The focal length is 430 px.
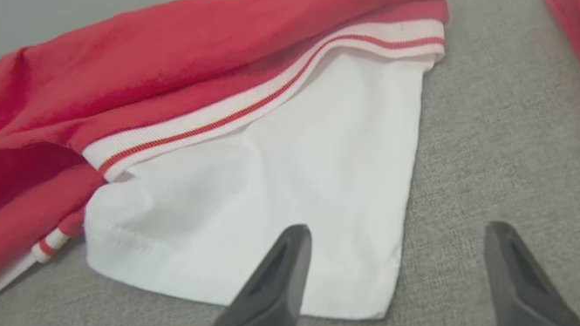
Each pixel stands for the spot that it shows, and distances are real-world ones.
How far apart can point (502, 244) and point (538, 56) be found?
0.10 metres

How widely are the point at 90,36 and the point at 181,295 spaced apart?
15.3cm

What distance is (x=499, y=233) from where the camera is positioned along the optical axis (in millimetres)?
90

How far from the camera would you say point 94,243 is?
0.16 metres

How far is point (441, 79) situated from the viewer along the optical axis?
16.9 centimetres

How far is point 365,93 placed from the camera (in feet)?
0.56

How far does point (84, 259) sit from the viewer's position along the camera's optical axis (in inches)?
7.70

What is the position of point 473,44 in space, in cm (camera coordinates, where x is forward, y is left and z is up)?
(17.7, -7.7, 5.2)

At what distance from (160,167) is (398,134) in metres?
0.09

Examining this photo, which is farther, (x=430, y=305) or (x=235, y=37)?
(x=235, y=37)

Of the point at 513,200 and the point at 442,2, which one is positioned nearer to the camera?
the point at 513,200

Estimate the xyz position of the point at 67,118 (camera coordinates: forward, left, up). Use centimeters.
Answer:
(21.9, 9.6, 1.9)

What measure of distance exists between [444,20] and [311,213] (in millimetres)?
101

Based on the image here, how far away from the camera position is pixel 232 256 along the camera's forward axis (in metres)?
0.15

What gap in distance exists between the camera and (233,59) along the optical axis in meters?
0.20

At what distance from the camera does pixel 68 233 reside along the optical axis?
0.20 m

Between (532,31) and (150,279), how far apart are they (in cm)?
17.6

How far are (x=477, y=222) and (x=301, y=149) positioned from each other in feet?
0.24

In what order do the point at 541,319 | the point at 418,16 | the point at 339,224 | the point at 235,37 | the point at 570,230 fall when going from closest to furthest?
1. the point at 541,319
2. the point at 570,230
3. the point at 339,224
4. the point at 418,16
5. the point at 235,37

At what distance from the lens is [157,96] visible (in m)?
0.21

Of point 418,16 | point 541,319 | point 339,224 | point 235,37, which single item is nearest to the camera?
point 541,319

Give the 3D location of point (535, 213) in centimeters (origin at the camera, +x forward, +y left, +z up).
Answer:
(11.5, -7.2, -1.5)

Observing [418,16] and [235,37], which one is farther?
[235,37]
